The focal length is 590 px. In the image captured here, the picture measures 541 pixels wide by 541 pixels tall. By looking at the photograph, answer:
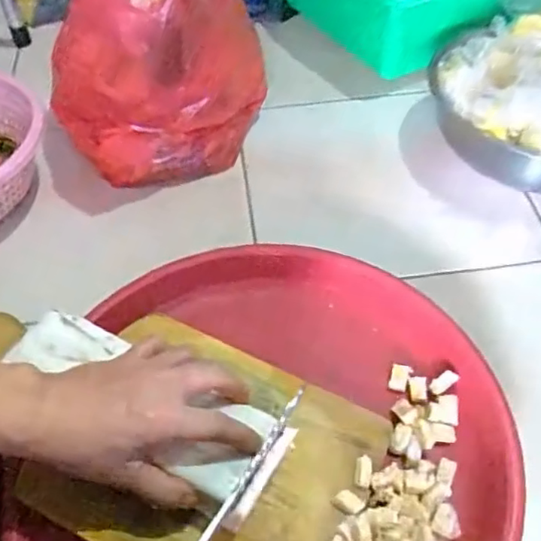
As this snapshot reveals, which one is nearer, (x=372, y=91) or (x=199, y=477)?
(x=199, y=477)

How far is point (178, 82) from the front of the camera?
1.930 feet

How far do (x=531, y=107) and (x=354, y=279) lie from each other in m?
0.236

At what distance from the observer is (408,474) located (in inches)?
17.13

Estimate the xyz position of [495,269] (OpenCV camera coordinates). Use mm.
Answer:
(219, 0, 579)

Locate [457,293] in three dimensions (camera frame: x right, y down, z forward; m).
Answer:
(0.184, 0.023, 0.582)

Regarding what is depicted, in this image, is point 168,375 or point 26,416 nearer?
point 26,416

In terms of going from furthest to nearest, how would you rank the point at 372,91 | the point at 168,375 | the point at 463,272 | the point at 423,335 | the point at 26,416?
the point at 372,91 > the point at 463,272 > the point at 423,335 > the point at 168,375 > the point at 26,416

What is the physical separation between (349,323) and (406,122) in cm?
31.3

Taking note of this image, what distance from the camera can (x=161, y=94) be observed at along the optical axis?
59.5 centimetres

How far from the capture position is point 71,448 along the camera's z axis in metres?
0.352

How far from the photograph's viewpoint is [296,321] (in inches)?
21.39

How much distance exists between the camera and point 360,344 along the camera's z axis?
527mm

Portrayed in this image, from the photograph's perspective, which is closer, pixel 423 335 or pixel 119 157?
pixel 423 335

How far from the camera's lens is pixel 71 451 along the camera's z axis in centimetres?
35.2

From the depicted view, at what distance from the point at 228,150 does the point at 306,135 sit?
137 millimetres

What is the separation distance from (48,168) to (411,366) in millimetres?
462

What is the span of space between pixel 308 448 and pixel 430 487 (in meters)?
0.093

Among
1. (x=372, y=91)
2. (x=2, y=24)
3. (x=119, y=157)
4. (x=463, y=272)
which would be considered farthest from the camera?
(x=2, y=24)

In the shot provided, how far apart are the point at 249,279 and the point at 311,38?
1.527 feet

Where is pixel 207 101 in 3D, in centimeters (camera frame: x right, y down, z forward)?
(-6.6, -17.5, 62.3)

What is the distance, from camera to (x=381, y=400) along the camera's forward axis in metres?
0.497

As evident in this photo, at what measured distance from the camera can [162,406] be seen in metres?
0.370
